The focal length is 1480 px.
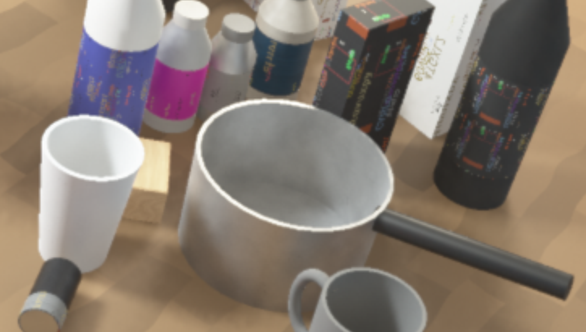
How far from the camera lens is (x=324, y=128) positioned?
1321 mm

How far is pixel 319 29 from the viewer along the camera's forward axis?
1569 millimetres

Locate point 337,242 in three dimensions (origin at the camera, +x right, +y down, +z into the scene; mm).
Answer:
(36, 62, 1203)

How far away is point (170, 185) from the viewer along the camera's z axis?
133.7 cm

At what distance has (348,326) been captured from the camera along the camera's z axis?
118.6 centimetres

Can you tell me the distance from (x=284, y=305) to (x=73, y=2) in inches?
18.03

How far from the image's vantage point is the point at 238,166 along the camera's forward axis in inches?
52.81

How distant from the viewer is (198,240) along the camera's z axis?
124.0 cm

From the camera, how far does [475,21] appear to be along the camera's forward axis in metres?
1.398

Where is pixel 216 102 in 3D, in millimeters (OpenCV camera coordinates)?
(-72, -60, 1404)

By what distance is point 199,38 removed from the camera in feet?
4.413

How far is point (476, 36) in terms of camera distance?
1.419 metres

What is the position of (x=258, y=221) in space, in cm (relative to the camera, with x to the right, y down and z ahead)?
(-2.7, 4.4, 118.4)
